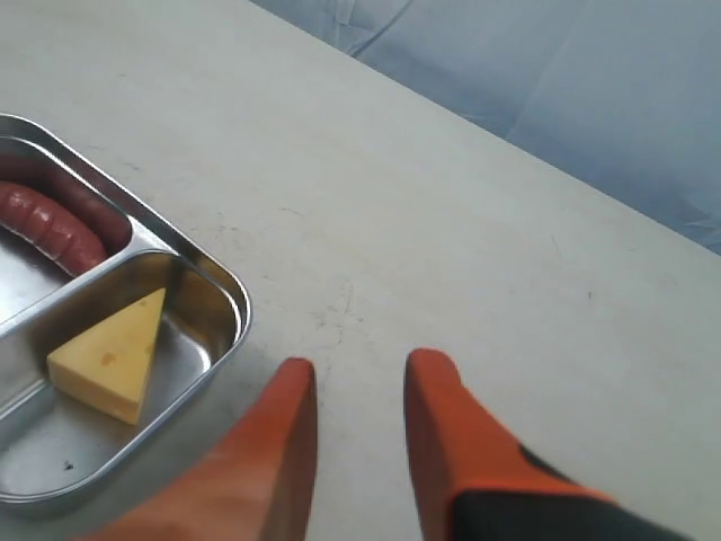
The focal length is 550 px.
The 3D distance between the cheese seen at (112,358) and point (176,475) comes to 6.9 centimetres.
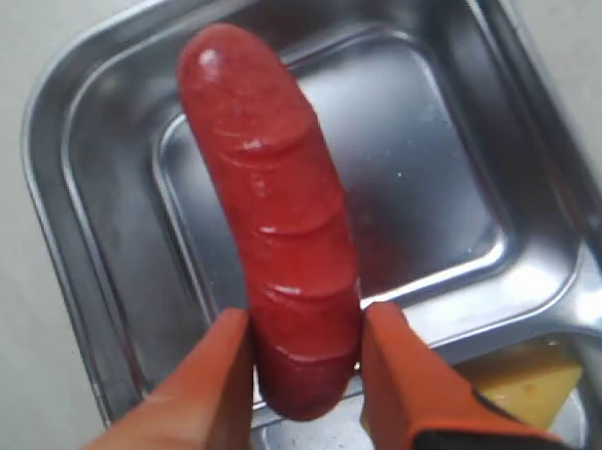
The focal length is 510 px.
The 3D distance between point (316,41) and the sausage seen at (277,262) comes to 12.6 centimetres.
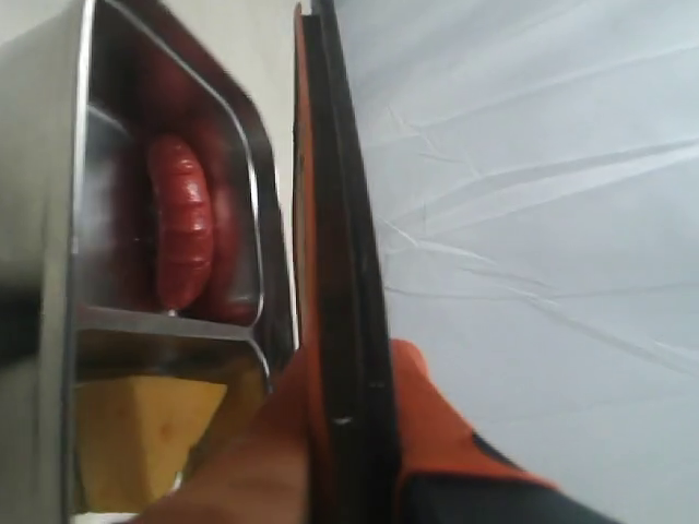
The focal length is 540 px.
The 3D distance between the wrinkled pale cloth seen at (535,219) and the steel lunch box seen at (44,219) comes to 60.7 centimetres.
